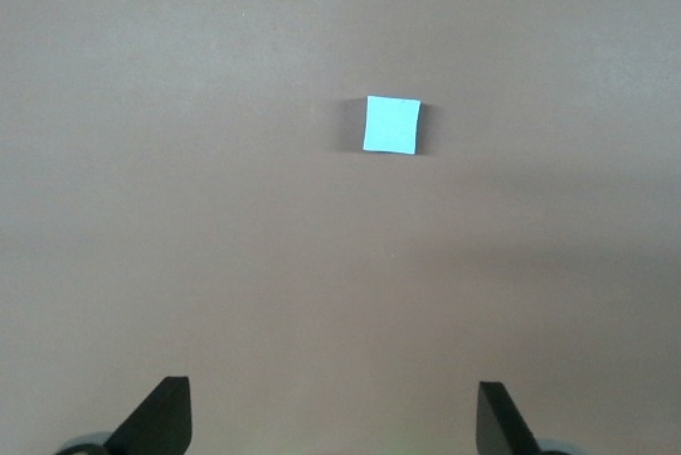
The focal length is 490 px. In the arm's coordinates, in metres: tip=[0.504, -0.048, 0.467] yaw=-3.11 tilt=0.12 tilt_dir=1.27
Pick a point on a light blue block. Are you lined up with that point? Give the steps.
Light blue block: pixel (390, 131)
Going straight down, the gripper lands at: (371, 200)
Error right in the image ≈ 0.026 m
Error up in the image ≈ 0.087 m
Image right, in the arm's axes = (cos(yaw), sin(yaw)) = (cos(-3.11), sin(-3.11)) = (-1.000, -0.032)
Image up, in the arm's axes = (-sin(yaw), cos(yaw)) = (0.032, -1.000)
Move = error right * image right + error up * image up = 0.026 * (-1.000, -0.032) + 0.087 * (0.032, -1.000) = (-0.023, -0.088) m
Target = tip + move = (0.504, -0.048) + (-0.023, -0.088) = (0.481, -0.136) m
Length of the move = sqrt((-0.023)^2 + (-0.088)^2) = 0.091 m
Lined up (within 0.02 m)? 0.091 >= 0.02, so no
